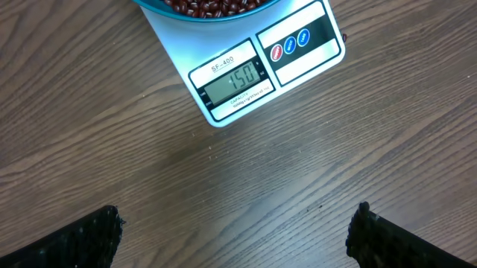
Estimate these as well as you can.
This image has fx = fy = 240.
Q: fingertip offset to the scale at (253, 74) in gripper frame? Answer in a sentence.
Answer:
The move is 14 mm right, 21 mm up and 165 mm forward.
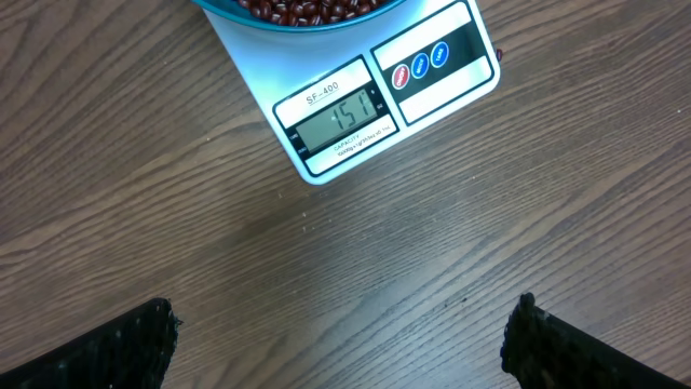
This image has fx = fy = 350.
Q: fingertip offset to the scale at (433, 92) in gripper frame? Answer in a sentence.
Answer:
The move is 58 mm right, 31 mm up and 171 mm forward.
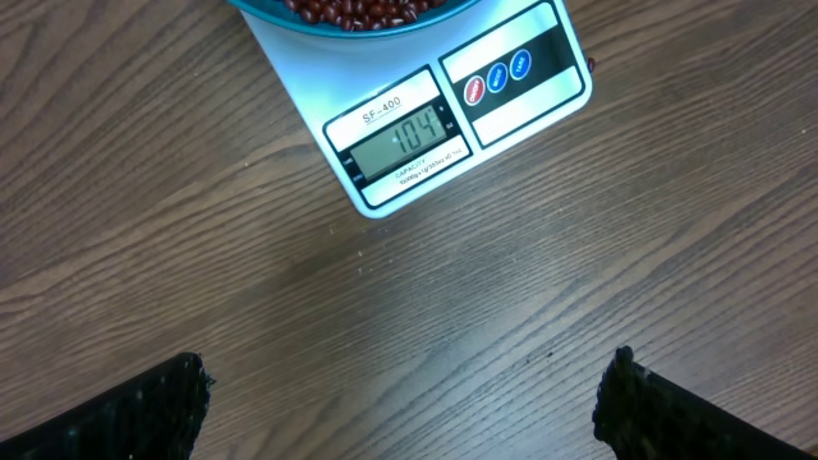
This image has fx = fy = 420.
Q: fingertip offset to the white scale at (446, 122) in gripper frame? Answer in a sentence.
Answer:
The move is 20 mm right, 24 mm up and 166 mm forward.
